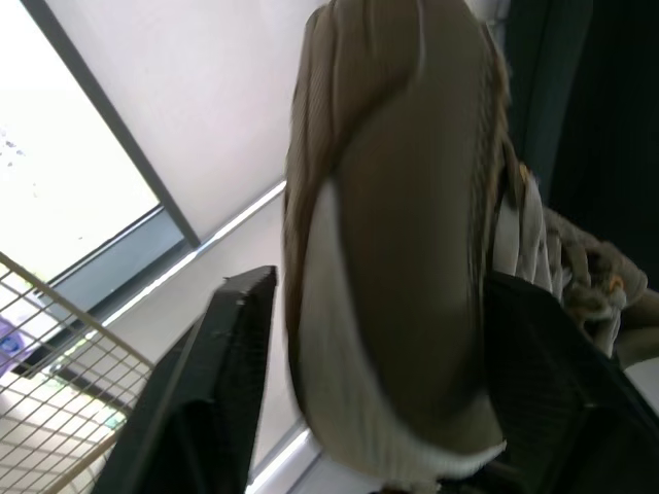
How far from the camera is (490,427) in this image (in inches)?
3.44

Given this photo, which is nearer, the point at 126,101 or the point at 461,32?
the point at 461,32

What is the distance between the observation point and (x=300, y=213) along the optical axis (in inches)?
3.12

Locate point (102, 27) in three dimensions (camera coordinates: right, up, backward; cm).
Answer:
(-43.7, 42.7, -76.2)

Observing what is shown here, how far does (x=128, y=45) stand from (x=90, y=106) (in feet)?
0.49

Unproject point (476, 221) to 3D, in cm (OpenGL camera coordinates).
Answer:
(3.1, 0.6, -8.5)

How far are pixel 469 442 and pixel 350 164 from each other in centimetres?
6.2

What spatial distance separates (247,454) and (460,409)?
4.3 centimetres

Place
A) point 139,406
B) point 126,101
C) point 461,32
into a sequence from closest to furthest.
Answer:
point 139,406 → point 461,32 → point 126,101

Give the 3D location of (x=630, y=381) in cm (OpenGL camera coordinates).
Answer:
(4.9, -2.1, -6.5)

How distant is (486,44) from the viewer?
0.298ft

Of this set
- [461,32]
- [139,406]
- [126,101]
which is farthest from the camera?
[126,101]

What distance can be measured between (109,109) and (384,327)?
956 millimetres

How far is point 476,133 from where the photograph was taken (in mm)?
86

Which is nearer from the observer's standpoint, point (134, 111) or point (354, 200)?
point (354, 200)

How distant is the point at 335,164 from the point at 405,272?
0.080ft

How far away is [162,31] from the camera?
2.672ft

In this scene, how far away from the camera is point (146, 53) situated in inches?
32.37

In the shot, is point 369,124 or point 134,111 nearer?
point 369,124

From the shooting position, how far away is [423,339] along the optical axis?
7.8 centimetres

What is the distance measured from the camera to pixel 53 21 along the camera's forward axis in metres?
0.72

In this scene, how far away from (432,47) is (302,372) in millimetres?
72

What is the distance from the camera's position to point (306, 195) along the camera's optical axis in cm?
7.8
